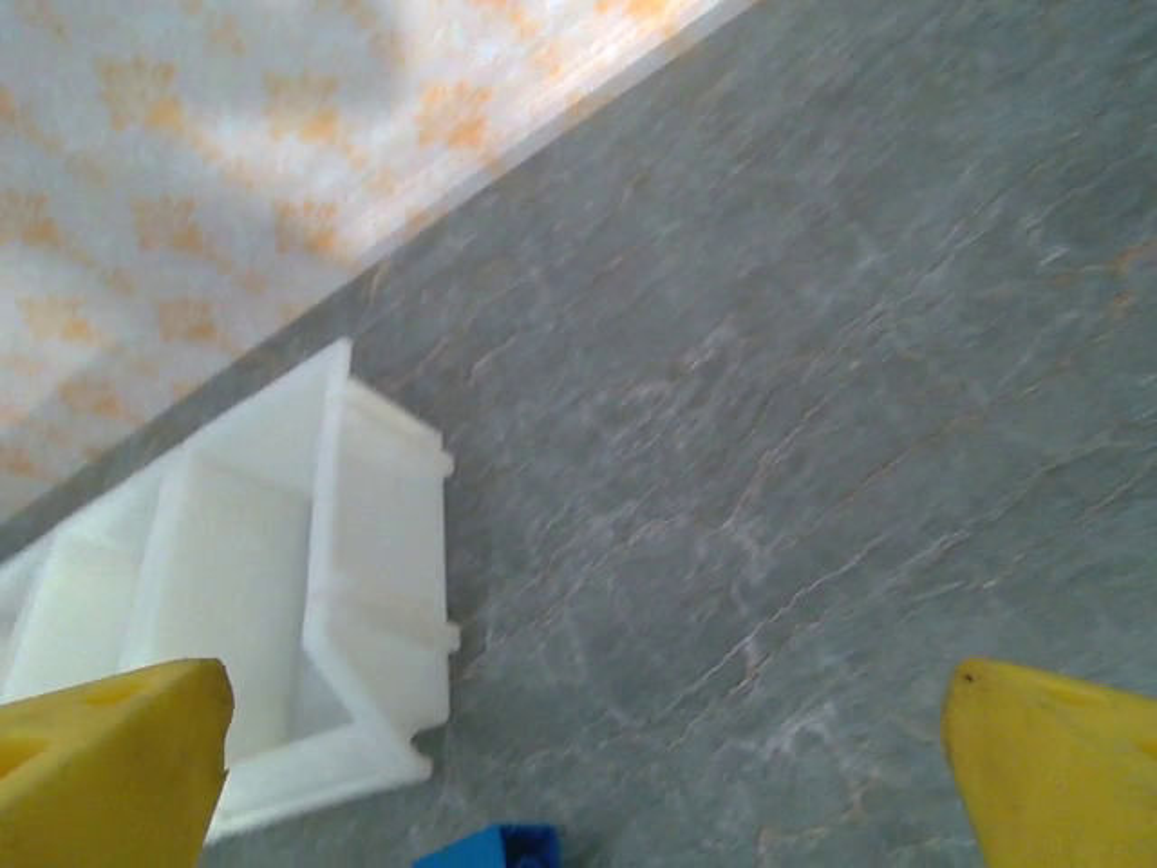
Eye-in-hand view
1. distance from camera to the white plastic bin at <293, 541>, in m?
approx. 0.390 m
